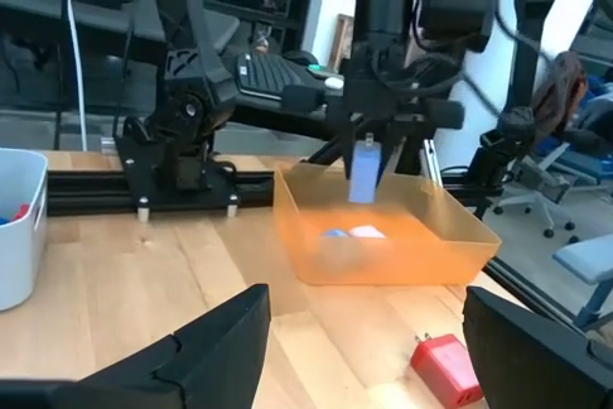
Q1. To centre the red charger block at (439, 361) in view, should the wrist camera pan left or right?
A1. right

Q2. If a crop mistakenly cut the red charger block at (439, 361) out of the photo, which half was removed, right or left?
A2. right

